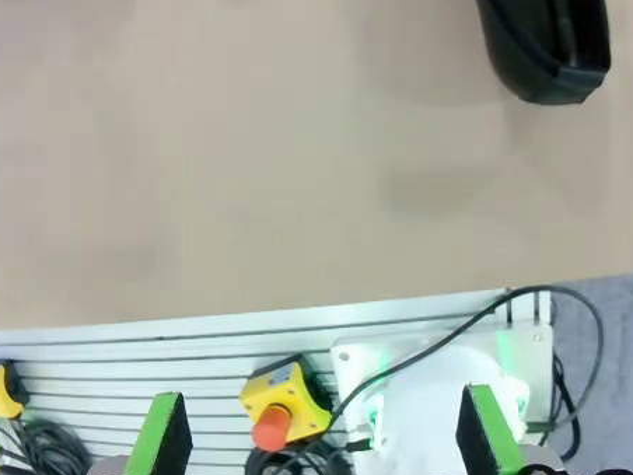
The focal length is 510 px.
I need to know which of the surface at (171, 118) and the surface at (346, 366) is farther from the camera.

Farther: the surface at (346, 366)

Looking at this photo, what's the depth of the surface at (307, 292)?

About 38.7 cm from the camera.

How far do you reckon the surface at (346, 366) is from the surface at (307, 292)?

Approximately 18.7 cm.

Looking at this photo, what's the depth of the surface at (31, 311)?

The depth is 45.2 cm.

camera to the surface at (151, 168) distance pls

It's 37.4 cm away.

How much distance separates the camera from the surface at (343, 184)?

About 35.2 cm.

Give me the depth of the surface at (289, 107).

Close to 34.0 cm.

